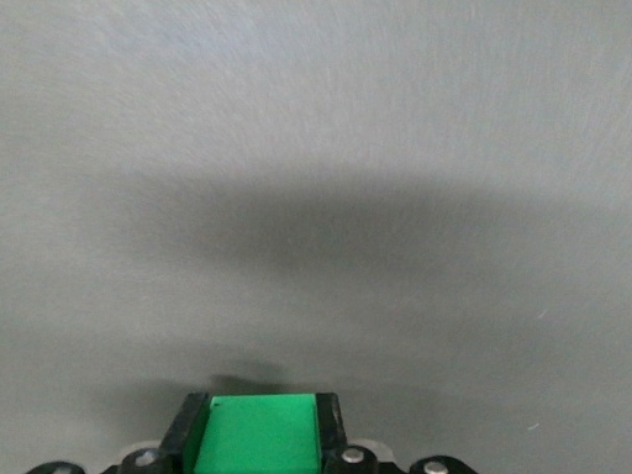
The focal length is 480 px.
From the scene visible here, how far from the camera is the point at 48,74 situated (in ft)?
0.46

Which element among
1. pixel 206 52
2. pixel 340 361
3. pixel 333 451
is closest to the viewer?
pixel 333 451

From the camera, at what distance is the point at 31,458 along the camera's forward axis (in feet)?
0.56

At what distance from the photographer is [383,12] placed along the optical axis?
140 millimetres

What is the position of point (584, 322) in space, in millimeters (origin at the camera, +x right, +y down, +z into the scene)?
(93, 30, 168)

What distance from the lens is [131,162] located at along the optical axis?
146 mm

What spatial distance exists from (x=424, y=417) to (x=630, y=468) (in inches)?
3.35

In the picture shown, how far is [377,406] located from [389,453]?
1.7cm

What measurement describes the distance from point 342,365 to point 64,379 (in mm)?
99

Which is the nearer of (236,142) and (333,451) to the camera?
(333,451)

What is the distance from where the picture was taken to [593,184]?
0.16 metres

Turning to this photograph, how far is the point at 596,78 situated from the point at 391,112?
0.202 ft

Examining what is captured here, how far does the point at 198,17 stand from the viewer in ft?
0.45

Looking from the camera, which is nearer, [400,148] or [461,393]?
[400,148]

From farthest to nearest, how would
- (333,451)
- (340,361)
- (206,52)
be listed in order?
(340,361) > (206,52) > (333,451)

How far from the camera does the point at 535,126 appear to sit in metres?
0.15

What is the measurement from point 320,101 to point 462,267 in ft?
0.23

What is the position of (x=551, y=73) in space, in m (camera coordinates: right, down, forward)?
(0.069, -0.048, 0.147)

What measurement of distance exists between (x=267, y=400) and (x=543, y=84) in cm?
12.7

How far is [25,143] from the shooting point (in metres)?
0.14

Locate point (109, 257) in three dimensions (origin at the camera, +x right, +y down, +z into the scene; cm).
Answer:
(-6.8, 0.7, 15.3)

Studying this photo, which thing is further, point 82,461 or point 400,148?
point 82,461

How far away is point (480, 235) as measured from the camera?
15.8 cm
